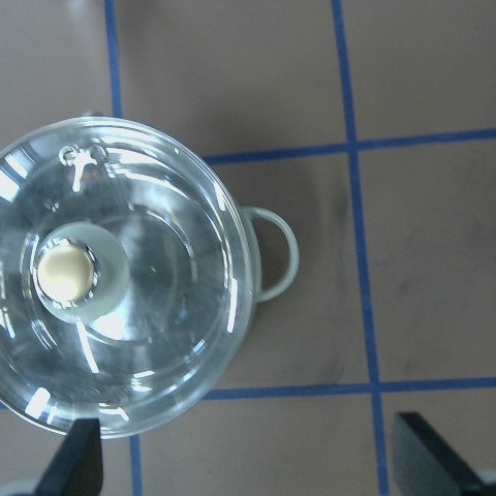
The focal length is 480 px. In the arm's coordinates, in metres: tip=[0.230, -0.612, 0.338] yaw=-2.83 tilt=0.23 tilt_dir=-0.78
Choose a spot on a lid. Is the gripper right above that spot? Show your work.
Lid: pixel (100, 283)
Spot straight below the gripper: (257, 339)
Gap right in the picture ≈ -0.105 m
Gap up in the picture ≈ 0.055 m
Picture right, in the arm's axes = (cos(yaw), sin(yaw)) = (cos(-2.83), sin(-2.83)) = (-0.952, -0.307)
Picture up, in the arm's axes = (-sin(yaw), cos(yaw)) = (0.307, -0.952)
Move = gap right * picture right + gap up * picture up = -0.105 * (-0.952, -0.307) + 0.055 * (0.307, -0.952) = (0.117, -0.020) m
Target = tip + move = (0.230, -0.612) + (0.117, -0.020) = (0.347, -0.632) m
Length of the move = sqrt(0.117^2 + (-0.020)^2) = 0.119 m
Lined up (within 0.02 m)? 0.119 >= 0.02, so no
